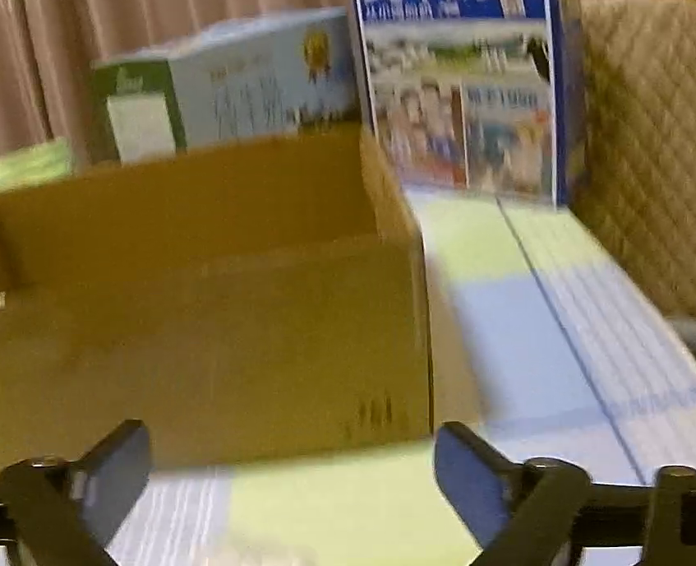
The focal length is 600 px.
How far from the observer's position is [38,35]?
128.8 cm

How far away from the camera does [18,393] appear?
0.995 feet

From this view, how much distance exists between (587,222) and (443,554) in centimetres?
52.4

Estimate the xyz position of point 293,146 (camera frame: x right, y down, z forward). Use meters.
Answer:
(-0.041, -0.105, 0.466)

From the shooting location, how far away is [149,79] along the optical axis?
1.646 ft

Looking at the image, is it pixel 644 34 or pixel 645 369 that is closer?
pixel 645 369

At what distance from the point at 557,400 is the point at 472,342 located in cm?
8.3

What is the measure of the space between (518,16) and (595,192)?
251 mm

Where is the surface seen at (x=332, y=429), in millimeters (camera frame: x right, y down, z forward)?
(-8, 81, 332)

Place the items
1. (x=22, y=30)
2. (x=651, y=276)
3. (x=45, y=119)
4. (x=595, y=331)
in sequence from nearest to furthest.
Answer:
(x=595, y=331), (x=651, y=276), (x=22, y=30), (x=45, y=119)

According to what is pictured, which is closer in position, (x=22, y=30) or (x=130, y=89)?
(x=130, y=89)

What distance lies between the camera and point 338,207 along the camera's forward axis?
494mm

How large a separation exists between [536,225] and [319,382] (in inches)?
13.58

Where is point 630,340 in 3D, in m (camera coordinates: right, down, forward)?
(0.200, 0.040, 0.401)

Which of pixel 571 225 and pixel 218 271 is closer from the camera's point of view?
pixel 218 271

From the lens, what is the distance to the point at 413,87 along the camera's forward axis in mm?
626

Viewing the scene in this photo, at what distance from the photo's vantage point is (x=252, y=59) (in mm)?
557

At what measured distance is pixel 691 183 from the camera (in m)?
0.697

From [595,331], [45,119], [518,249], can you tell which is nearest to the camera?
[595,331]

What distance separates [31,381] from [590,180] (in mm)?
617

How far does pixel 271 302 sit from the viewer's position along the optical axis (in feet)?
0.943

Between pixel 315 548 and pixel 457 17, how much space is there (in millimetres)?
491

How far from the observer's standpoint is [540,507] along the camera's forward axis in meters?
0.080
